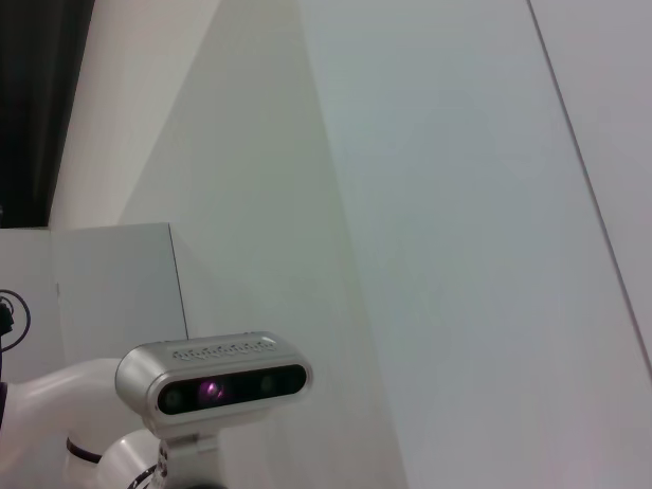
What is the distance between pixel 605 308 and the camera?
51.5 centimetres

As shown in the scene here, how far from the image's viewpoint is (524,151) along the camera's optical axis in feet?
1.893

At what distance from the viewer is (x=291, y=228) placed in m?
1.015

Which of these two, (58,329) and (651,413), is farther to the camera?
(58,329)

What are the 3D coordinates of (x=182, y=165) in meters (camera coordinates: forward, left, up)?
(1.515, 0.337, 0.186)

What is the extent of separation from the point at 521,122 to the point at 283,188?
520 mm

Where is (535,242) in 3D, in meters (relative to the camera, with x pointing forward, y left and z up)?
(0.575, -0.188, 0.001)

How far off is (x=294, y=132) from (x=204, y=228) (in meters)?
0.470

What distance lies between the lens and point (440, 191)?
685 millimetres

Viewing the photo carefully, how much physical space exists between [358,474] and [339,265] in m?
0.285

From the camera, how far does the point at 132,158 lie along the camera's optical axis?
1.958 m

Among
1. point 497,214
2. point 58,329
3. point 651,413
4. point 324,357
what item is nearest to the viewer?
point 651,413

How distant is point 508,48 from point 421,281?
269 mm

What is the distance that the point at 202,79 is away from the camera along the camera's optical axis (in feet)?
4.534

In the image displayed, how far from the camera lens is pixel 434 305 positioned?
71.1 centimetres

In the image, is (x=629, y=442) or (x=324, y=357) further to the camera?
(x=324, y=357)

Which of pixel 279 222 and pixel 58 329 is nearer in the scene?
pixel 279 222

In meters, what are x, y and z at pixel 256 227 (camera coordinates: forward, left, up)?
(1.141, 0.123, 0.031)

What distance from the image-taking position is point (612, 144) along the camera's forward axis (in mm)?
499

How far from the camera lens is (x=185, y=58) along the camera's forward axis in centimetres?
147.9

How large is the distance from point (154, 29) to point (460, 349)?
4.515 ft

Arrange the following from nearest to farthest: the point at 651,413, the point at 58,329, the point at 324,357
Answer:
the point at 651,413 < the point at 324,357 < the point at 58,329

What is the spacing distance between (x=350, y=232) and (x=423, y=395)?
0.236 meters
